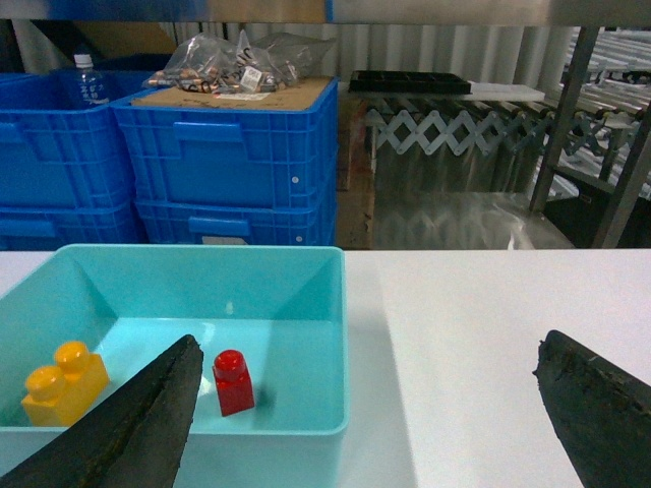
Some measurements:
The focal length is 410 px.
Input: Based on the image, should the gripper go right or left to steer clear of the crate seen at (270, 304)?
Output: right
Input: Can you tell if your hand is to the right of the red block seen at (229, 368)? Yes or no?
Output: yes
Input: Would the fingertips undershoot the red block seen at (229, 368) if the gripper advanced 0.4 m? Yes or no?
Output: no
